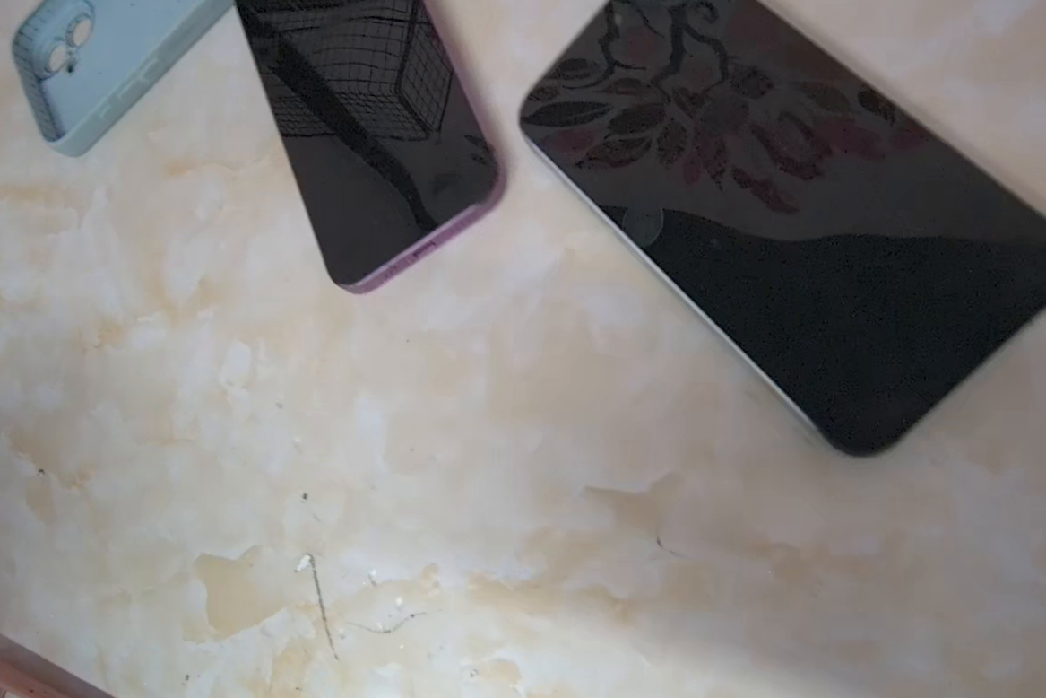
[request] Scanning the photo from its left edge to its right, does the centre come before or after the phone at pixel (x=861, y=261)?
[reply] before
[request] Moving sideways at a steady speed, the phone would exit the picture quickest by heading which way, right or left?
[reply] right
